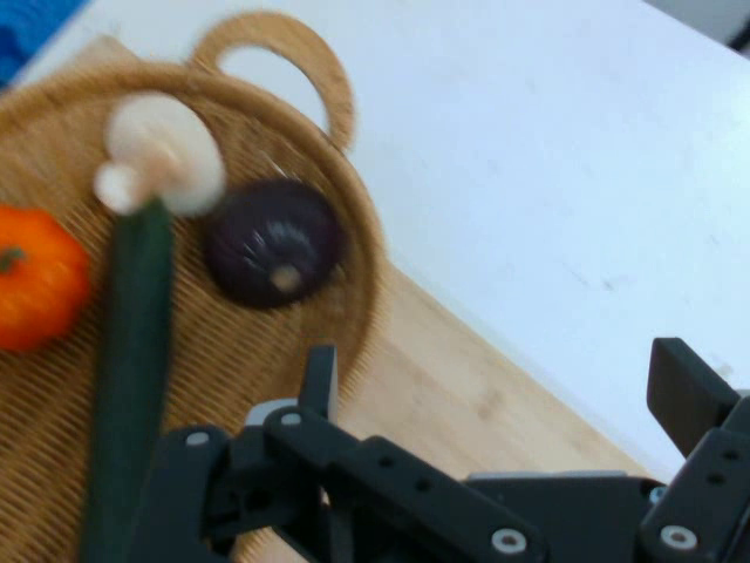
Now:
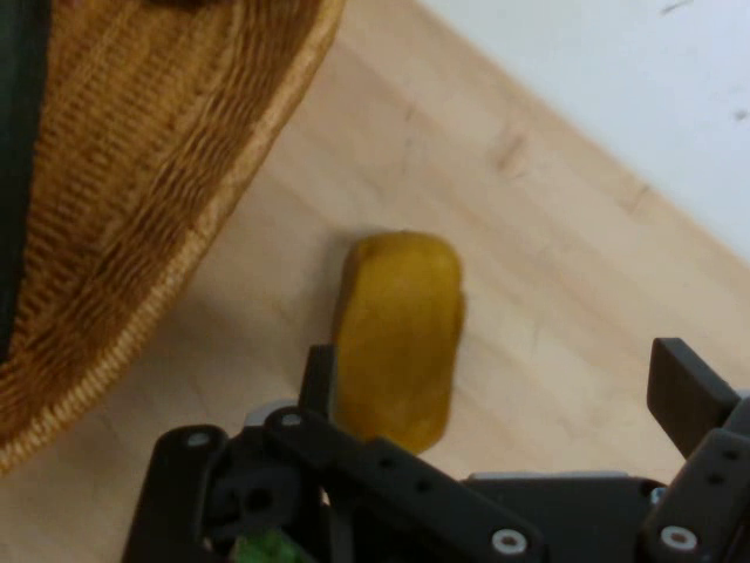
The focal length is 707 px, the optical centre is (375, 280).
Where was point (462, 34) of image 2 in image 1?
[456, 315]
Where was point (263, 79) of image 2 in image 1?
hidden
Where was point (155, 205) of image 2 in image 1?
hidden
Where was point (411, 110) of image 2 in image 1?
[420, 374]
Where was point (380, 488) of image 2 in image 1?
on the gripper
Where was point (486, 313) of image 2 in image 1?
hidden
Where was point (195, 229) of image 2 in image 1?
hidden
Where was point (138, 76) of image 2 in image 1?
[225, 359]
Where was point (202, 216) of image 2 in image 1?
hidden
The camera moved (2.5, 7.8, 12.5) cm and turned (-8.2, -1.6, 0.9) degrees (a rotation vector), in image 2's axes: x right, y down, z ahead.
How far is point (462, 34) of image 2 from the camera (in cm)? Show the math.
Match in image 1: (456, 315)
Lens distortion: small
Corrected for the turn = (456, 315) rotated by (8.2, 1.6, -0.9) degrees = (476, 212)
Parallax in y = 212 - 34 = 178 px
Pixels from centre = 212 - 280 = -68 px
Depth = (focal length * move down - pixels from centre * move ahead) / parallax = (707 * 7.8 - (-68) * 12.5) / 178 = (5514.6 - (-850)) / 178 = 6364.6 / 178 = 35.8 cm
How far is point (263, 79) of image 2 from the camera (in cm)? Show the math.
Match in image 1: hidden, so can't triangulate
Estimated depth ~ 31.5 cm
